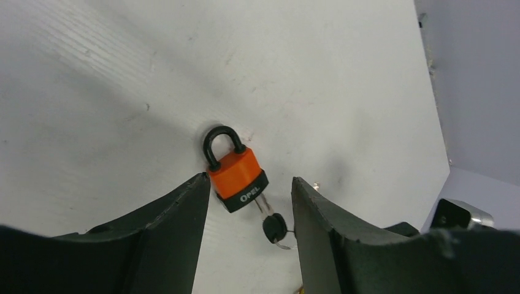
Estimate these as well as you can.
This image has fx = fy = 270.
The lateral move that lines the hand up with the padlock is 13 mm left.
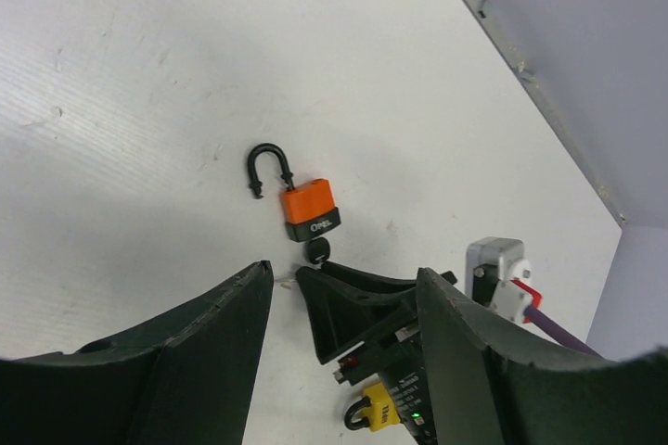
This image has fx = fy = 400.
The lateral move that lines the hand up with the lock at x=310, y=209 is 34 mm left.
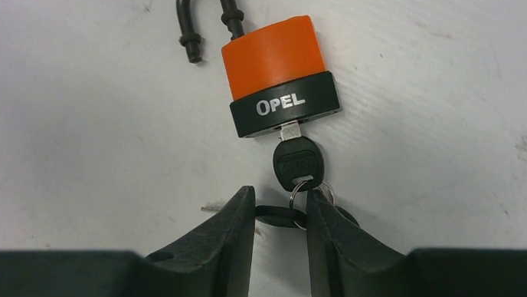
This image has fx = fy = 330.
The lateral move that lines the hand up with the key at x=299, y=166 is 9 mm right.
